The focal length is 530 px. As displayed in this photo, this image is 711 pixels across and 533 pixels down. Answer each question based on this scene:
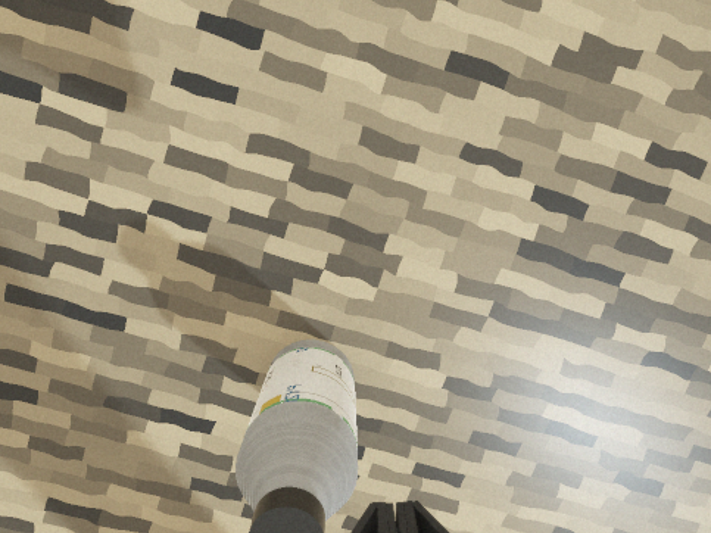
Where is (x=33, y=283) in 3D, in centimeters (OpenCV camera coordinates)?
(-20.6, 1.1, 33.9)

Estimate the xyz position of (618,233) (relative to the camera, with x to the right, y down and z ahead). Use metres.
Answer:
(0.170, -0.021, 0.340)

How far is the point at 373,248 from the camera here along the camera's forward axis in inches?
13.34

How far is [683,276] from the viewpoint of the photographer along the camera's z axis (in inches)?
13.63

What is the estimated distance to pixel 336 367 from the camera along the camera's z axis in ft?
1.042

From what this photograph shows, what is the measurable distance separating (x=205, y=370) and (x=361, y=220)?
0.476 feet

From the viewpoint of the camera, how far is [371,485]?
1.220ft

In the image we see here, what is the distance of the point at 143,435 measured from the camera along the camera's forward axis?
0.361 m

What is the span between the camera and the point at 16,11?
309 millimetres

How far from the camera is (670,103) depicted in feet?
1.066

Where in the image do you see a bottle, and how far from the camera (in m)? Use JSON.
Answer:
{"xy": [299, 454], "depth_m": 0.229}

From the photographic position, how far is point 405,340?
351 mm
